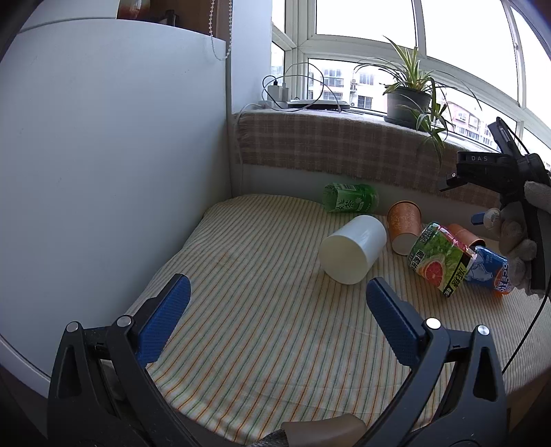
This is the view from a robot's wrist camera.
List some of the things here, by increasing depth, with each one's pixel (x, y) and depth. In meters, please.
1. green juice carton: [437, 255]; 0.224 m
2. white cylindrical container: [346, 255]; 0.251 m
3. brown paper cup: [404, 217]; 0.314 m
4. green plastic bottle: [338, 197]; 0.393 m
5. potted spider plant: [414, 88]; 0.399 m
6. white power adapter: [276, 93]; 0.579 m

